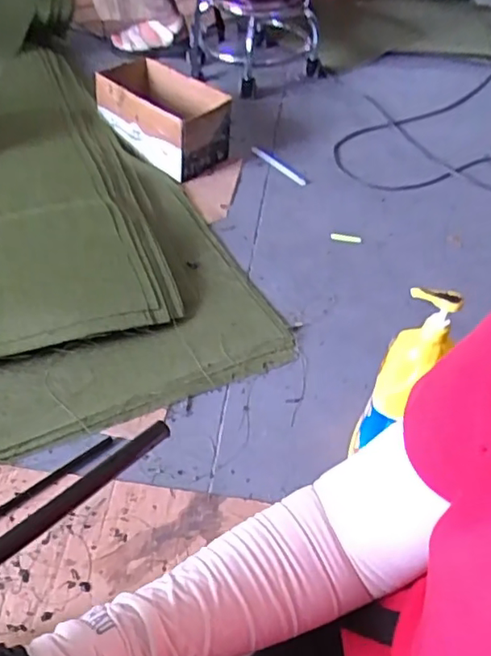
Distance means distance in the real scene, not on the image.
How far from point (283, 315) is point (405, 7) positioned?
1.506 metres

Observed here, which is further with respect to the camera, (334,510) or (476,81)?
(476,81)

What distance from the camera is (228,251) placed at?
1262 millimetres

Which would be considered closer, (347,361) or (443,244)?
(347,361)

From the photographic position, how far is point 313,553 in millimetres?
351

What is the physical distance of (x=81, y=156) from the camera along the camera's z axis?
1.313 metres

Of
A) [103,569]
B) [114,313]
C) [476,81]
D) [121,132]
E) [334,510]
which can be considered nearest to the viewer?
[334,510]

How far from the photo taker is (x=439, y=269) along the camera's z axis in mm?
1327

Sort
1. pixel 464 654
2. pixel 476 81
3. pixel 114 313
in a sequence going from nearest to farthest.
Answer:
pixel 464 654 → pixel 114 313 → pixel 476 81

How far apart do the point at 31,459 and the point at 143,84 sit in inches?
38.16

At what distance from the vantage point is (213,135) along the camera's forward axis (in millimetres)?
1411

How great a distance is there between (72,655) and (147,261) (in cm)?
92.8

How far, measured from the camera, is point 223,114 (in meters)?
1.394

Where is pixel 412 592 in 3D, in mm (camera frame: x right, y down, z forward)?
(106, 167, 350)

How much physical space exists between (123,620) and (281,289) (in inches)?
37.11

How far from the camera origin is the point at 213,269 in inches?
47.41

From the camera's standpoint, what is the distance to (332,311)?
1175 millimetres

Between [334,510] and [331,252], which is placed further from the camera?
[331,252]

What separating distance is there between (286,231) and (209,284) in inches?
10.11

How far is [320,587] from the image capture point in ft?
1.125

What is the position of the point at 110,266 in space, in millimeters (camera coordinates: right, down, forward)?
(-250, -105, 1102)

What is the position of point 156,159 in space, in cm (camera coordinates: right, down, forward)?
(-21.0, -37.1, 144.1)

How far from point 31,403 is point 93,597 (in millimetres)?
349
